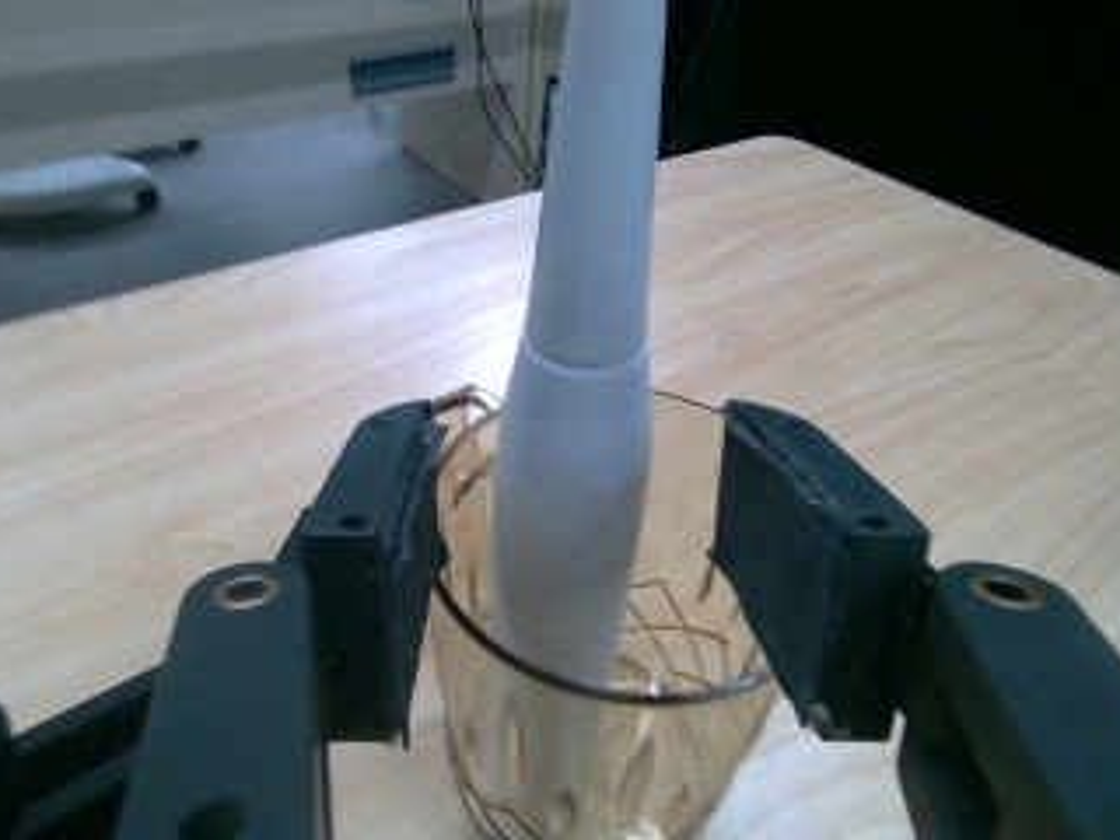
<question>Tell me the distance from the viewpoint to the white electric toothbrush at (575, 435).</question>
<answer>roughly 12 centimeters</answer>
